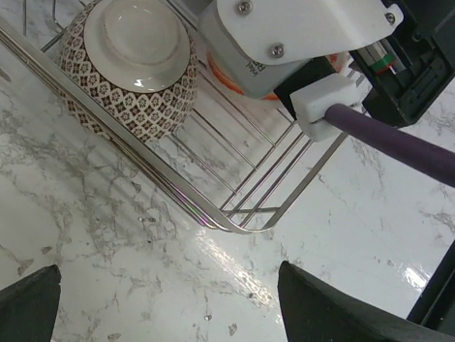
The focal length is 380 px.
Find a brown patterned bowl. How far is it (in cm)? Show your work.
Location: (129, 52)
Opposite edges: (83, 10), (192, 108)
Size in the image = √((192 - 83)² + (108 - 10)²) = 147 px
Actual size ≈ 10.3 cm
Depth = focal length × actual size / size in the image = 380 × 10.3 / 147 = 26.6 cm
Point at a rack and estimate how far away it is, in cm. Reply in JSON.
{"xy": [236, 176], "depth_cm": 35.2}
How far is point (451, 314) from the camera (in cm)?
38.8
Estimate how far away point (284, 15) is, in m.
0.136
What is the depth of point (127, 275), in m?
0.319
